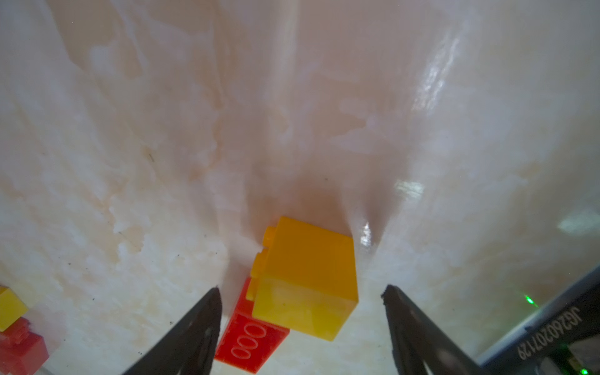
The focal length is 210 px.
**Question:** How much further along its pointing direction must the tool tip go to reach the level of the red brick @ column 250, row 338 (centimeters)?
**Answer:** 0.9

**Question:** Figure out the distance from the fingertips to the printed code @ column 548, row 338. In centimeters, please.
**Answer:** 13.5

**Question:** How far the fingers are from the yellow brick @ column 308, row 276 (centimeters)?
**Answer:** 2.1

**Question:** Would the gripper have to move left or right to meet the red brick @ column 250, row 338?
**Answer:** left

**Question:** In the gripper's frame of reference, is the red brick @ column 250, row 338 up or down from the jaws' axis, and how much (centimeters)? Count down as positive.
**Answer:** +4.4

